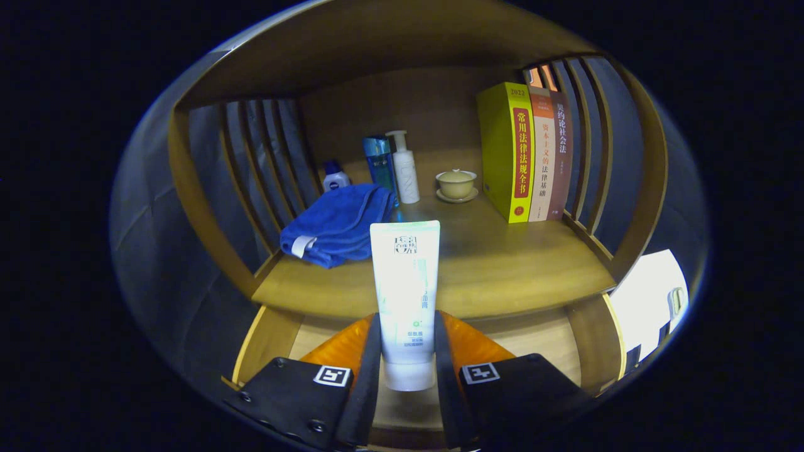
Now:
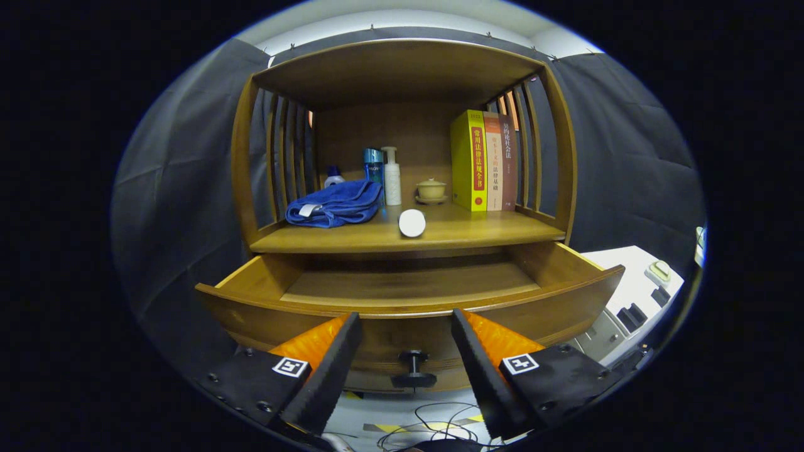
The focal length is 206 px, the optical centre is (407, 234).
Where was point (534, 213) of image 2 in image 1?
[587, 238]
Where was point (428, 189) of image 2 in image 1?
[451, 186]
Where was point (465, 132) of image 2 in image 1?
[503, 115]
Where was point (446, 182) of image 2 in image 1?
[476, 172]
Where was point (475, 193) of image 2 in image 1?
[515, 201]
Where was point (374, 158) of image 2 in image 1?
[378, 149]
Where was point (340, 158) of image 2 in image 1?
[336, 151]
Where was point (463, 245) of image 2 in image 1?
[492, 318]
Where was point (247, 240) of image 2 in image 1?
[243, 290]
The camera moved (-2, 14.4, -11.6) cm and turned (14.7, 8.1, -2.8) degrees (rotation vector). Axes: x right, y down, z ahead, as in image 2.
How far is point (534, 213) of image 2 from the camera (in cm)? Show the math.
Same point in image 1: (587, 238)
Lens distortion: too large to triangulate
Estimated depth ≈ 39.1 cm
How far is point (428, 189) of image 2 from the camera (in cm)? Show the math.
Same point in image 1: (451, 186)
Lens distortion: too large to triangulate
Estimated depth ≈ 55.5 cm
